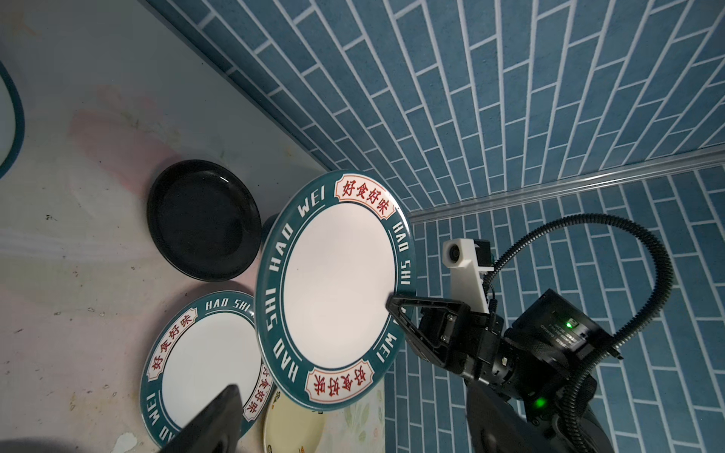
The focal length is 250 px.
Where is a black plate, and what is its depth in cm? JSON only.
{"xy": [205, 224], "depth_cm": 33.6}
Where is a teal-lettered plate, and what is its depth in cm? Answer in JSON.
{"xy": [338, 257], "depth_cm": 20.6}
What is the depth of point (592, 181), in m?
0.656
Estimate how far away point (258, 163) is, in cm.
43.6
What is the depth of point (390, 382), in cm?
80.7
